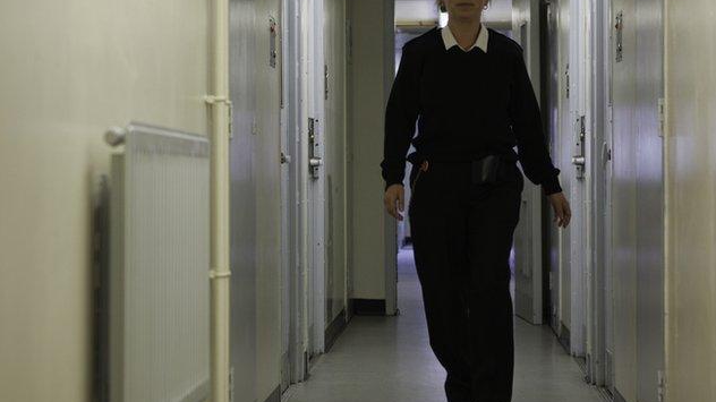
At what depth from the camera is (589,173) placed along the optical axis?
4444mm

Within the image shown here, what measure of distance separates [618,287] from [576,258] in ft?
4.41

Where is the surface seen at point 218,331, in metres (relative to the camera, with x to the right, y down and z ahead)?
(-0.33, 0.31, 2.75)

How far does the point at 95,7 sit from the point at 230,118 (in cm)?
101

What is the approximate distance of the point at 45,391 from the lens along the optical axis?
1.71 metres

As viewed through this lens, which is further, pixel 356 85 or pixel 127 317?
pixel 356 85

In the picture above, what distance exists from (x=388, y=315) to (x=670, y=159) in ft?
13.5

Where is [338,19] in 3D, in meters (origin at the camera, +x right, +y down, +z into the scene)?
(-0.11, -0.96, 6.16)

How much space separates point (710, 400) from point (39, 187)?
1.47 m

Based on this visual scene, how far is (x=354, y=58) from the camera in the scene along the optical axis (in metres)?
6.78

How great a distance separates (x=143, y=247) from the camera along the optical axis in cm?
196

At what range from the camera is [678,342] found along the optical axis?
2732 mm

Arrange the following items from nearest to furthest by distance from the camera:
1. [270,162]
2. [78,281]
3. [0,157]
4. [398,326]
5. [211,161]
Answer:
[0,157] < [78,281] < [211,161] < [270,162] < [398,326]

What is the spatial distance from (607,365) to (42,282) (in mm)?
2897

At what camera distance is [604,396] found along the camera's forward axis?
4183mm

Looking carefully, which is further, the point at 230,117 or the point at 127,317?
the point at 230,117

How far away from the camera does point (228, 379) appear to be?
2840 mm

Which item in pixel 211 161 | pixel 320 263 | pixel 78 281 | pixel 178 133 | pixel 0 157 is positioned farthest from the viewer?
pixel 320 263

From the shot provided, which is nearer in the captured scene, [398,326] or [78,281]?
[78,281]

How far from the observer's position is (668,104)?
2742mm

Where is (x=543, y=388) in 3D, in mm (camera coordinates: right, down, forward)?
(683, 695, 4369)

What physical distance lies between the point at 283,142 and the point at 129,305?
2453 millimetres

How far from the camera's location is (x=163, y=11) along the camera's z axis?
2.34 metres
